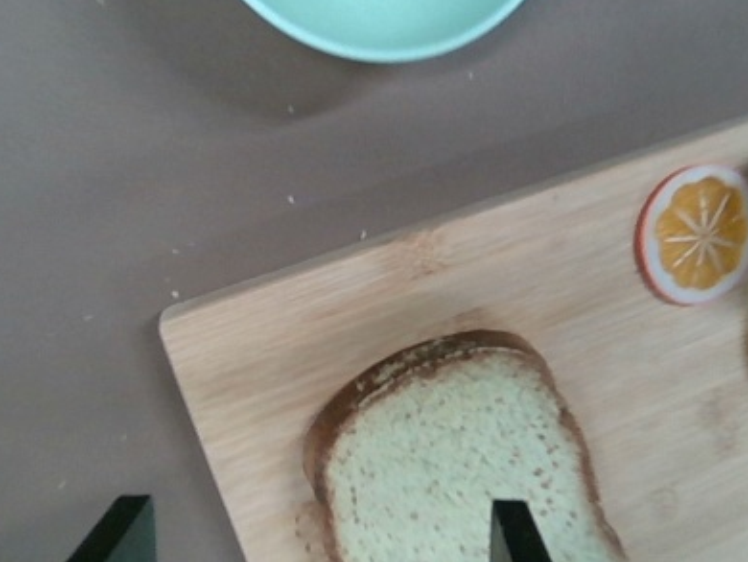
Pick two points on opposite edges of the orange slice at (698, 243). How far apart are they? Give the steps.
True span ≈ 5.7 cm
Opposite edges: (698, 165), (698, 302)
Apparent span = 302 − 165 = 137 px
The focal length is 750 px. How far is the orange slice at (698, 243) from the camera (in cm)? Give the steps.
Depth = focal length × true span ÷ apparent span = 750 × 5.7 ÷ 137 = 31.2 cm
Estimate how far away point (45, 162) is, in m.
0.252
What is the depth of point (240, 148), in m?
0.268
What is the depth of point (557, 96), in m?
0.295
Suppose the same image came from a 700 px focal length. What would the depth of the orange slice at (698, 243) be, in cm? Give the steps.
Depth = focal length × true span ÷ apparent span = 700 × 5.7 ÷ 137 = 29.1 cm
